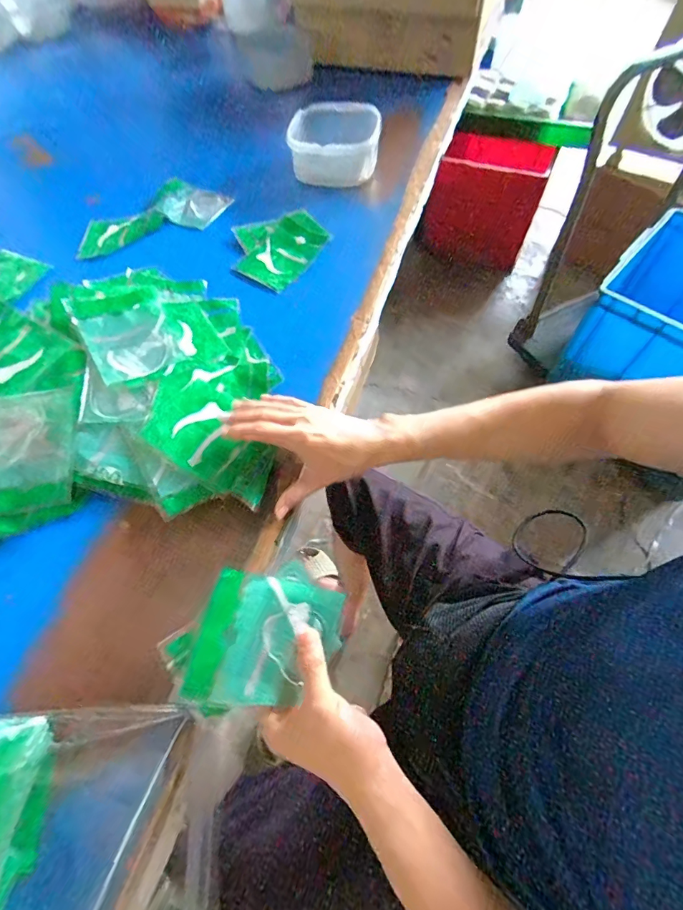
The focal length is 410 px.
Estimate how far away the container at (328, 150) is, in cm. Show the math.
Endpoints: (285, 140), (379, 140)
Real size ≈ 17.6 cm
Size in the image = 379 − 285 = 94 px
Distance = focal length × real size ÷ size in the image = 410 × 17.6 ÷ 94 = 76.8 cm
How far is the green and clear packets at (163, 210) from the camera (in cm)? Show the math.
Endpoints: (80, 243), (232, 202)
Real size ≈ 28.3 cm
Size in the image = √((232 − 80)² + (243 − 202)²) = 157 px
Distance = focal length × real size ÷ size in the image = 410 × 28.3 ÷ 157 = 73.9 cm
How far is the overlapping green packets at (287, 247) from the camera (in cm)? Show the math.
Endpoints: (233, 236), (330, 236)
Real size ≈ 15.9 cm
Size in the image = 330 − 233 = 97 px
Distance = focal length × real size ÷ size in the image = 410 × 15.9 ÷ 97 = 67.2 cm
